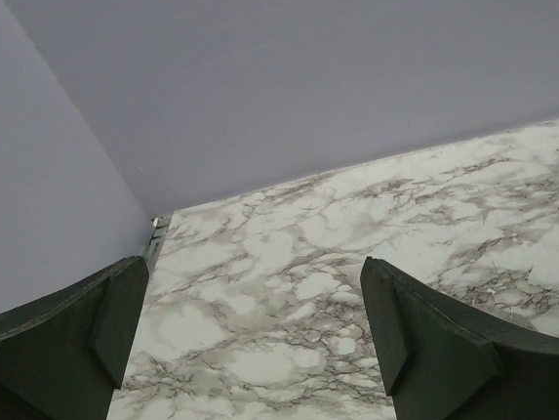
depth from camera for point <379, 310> 0.131 metres
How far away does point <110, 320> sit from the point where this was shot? 0.115 metres
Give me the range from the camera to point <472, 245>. 0.481 metres
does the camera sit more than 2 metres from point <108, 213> no
